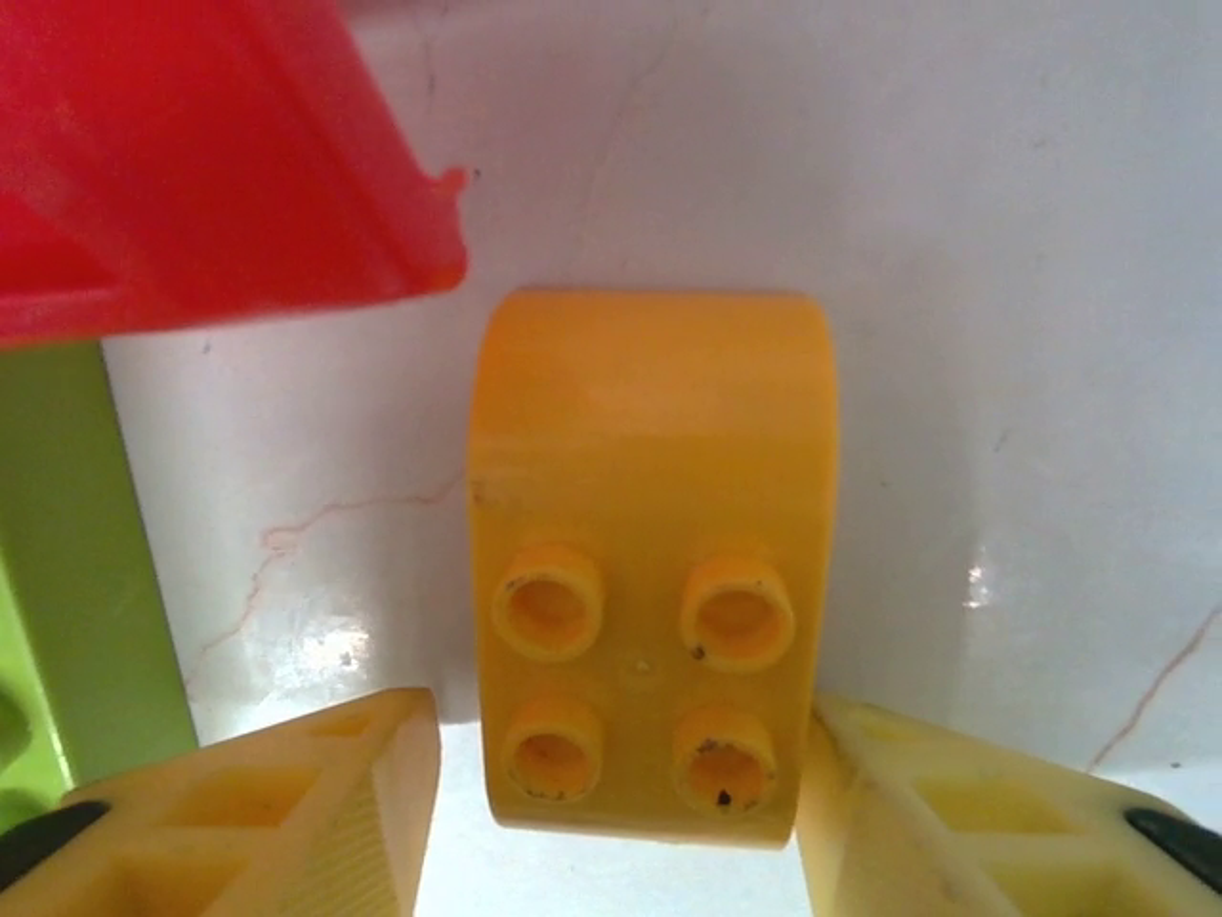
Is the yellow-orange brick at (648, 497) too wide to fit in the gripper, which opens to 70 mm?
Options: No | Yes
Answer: No
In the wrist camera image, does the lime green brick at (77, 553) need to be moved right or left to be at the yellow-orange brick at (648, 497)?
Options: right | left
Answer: right
